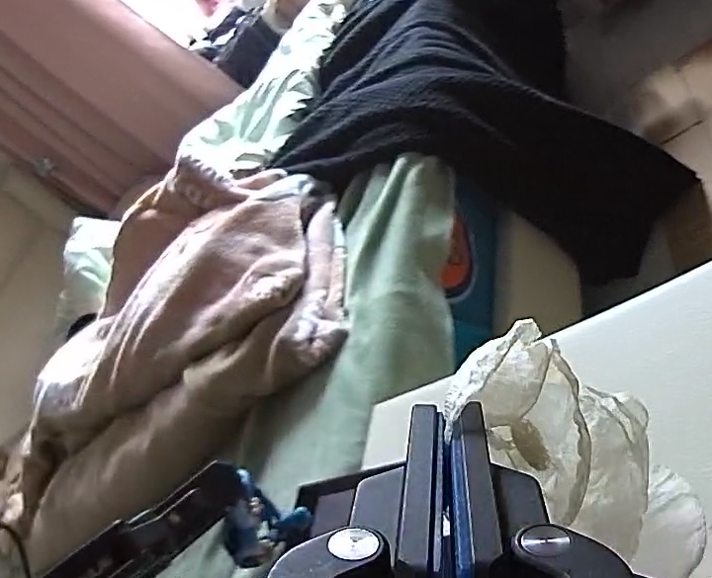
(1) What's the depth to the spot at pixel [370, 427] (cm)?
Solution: 43.2
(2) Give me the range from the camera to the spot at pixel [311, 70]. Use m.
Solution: 1.180
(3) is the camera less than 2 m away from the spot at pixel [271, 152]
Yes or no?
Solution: Yes
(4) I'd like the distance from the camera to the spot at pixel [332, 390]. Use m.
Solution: 0.512
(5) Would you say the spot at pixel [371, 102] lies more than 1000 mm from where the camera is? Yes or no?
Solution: No
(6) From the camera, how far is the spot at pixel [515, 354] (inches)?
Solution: 5.6
